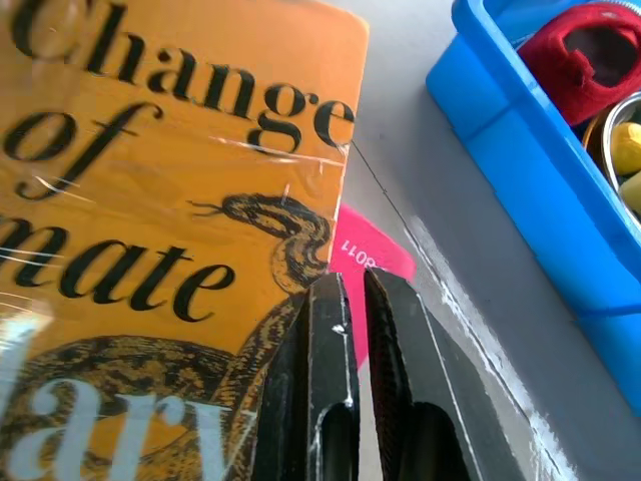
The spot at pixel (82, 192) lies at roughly 0.116 metres from the camera.
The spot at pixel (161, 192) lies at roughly 0.122 metres from the camera.
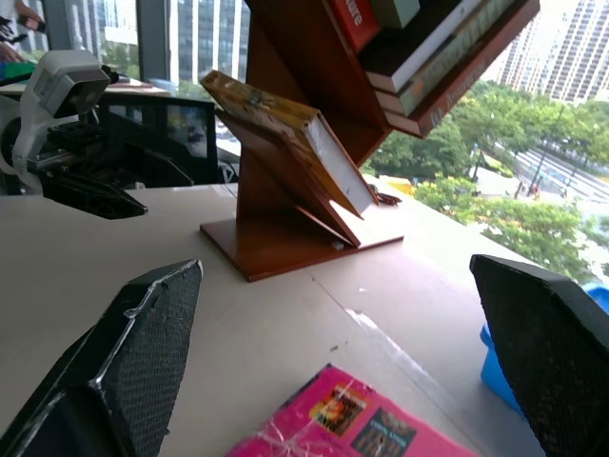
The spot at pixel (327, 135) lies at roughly 0.354 metres from the camera.
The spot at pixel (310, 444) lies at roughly 0.244 metres from the camera.
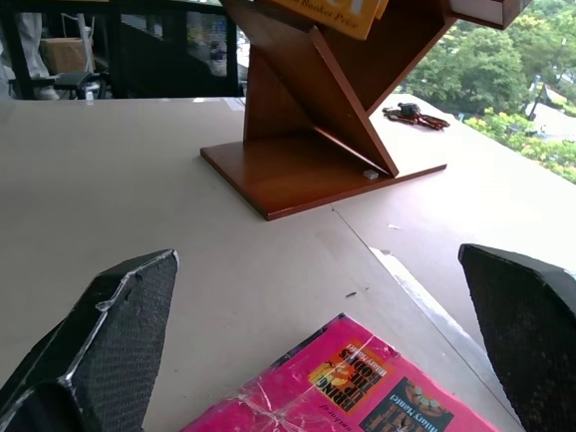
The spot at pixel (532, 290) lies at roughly 0.074 metres from the camera.
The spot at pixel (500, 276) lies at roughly 0.085 metres from the camera.
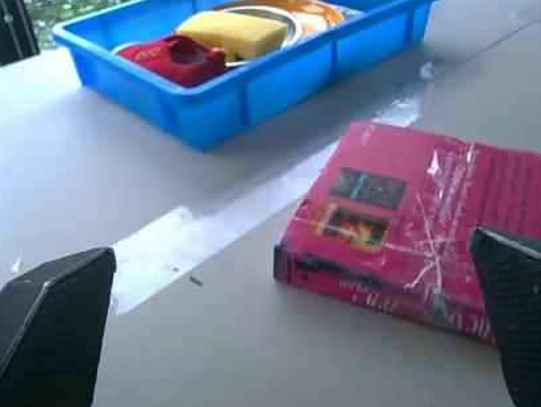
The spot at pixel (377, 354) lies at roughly 0.266 metres from the camera.
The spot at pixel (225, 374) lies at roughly 0.263 metres from the camera.
